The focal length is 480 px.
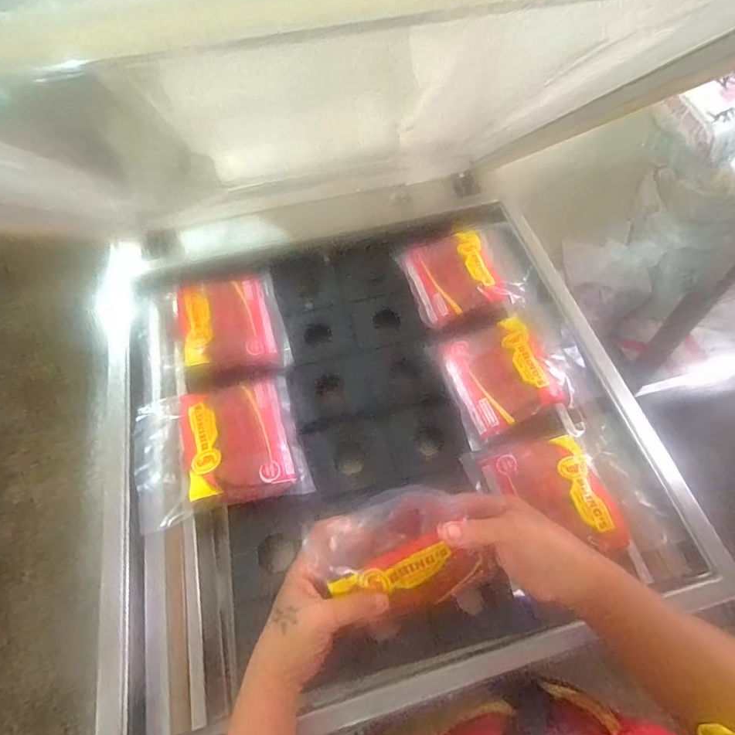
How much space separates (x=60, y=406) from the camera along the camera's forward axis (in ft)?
5.233

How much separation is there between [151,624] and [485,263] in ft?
1.798

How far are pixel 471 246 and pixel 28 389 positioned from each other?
1585 mm

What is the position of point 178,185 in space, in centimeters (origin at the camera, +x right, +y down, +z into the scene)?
(-24.1, -23.5, 63.6)

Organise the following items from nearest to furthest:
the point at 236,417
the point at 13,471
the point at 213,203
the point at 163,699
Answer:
1. the point at 163,699
2. the point at 236,417
3. the point at 213,203
4. the point at 13,471

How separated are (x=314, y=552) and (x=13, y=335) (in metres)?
1.643

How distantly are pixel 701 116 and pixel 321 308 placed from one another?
0.885m

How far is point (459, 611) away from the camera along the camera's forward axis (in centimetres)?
46.7

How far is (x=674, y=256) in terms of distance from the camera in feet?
4.177

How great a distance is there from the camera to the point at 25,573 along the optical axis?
1280 mm

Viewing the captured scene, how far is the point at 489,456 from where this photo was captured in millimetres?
521

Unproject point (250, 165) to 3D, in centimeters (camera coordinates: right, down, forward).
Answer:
(-15.5, -27.0, 65.4)

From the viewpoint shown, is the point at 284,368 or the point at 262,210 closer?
the point at 284,368

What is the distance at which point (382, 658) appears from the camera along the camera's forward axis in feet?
1.515

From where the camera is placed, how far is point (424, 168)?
2.188 ft

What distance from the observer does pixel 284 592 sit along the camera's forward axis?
0.392m

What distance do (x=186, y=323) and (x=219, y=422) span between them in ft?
0.504

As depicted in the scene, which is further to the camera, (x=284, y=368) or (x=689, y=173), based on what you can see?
(x=689, y=173)

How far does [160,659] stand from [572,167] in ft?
4.462

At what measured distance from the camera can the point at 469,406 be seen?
0.548 meters

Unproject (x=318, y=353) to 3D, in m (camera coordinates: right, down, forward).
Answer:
(-0.063, -0.018, 0.625)

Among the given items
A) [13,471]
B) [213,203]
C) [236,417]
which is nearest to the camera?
[236,417]

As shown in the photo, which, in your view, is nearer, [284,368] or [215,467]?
[215,467]
